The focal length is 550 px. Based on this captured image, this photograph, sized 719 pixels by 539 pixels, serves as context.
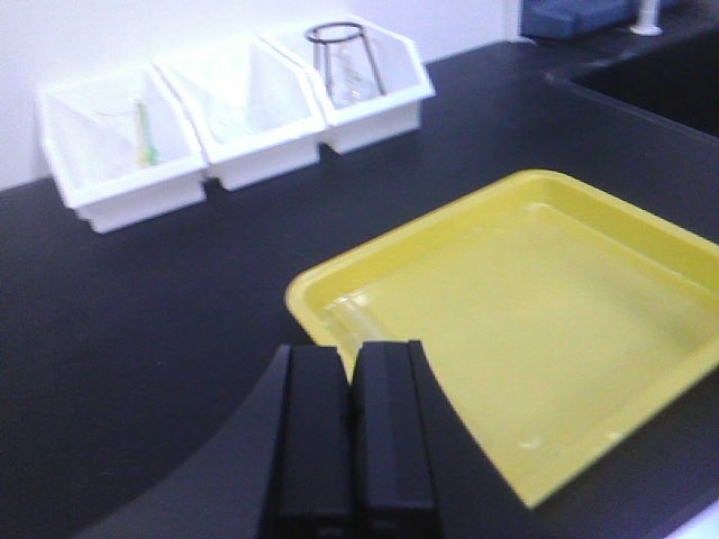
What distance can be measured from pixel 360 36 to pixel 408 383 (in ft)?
2.285

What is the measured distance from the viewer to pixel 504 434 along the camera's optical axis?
380 mm

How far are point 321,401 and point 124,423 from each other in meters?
0.378

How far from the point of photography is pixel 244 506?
7.0cm

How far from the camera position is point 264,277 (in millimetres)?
543

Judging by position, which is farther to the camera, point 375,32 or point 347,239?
point 375,32

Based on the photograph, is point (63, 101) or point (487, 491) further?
point (63, 101)

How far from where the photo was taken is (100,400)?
1.453 ft

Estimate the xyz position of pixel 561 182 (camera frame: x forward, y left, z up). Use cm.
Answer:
(56.5, -21.5, 6.2)

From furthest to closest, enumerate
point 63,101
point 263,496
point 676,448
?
1. point 63,101
2. point 676,448
3. point 263,496

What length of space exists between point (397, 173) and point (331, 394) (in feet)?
1.936

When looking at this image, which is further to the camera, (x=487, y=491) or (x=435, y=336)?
(x=435, y=336)

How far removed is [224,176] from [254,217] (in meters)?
0.076

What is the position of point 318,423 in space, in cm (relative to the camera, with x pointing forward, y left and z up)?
(9.4, 0.5, -3.1)

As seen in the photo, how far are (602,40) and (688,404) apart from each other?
0.750m

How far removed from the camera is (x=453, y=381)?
0.418 m

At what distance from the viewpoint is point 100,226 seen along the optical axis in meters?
0.632

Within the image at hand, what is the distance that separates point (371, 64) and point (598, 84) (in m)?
0.372

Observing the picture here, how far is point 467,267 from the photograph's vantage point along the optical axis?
521 mm

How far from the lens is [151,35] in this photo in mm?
748

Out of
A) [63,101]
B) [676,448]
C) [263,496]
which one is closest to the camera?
[263,496]

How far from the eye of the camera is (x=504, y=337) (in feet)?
1.469

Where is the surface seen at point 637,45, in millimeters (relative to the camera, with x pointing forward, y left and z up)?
(920, -475, 327)
